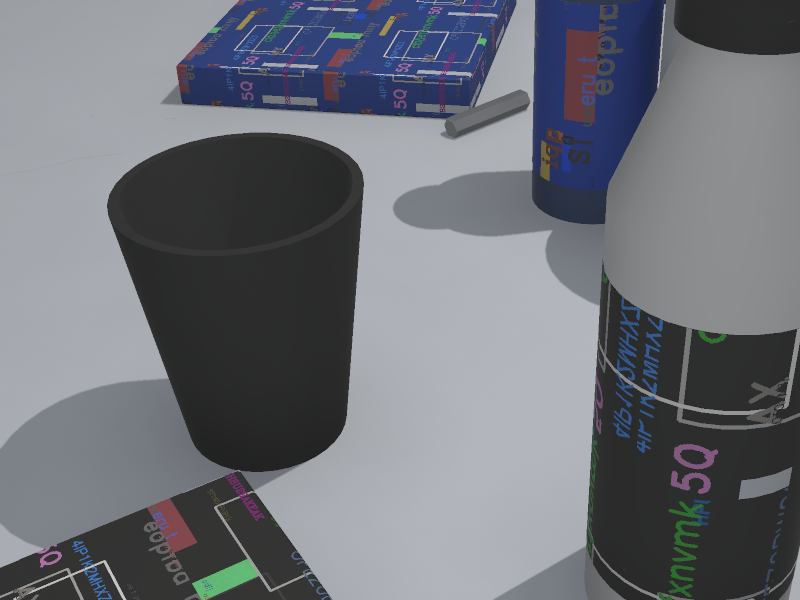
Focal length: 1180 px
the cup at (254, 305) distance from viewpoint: 305 mm
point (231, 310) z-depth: 305 mm
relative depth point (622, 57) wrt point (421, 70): -119 mm
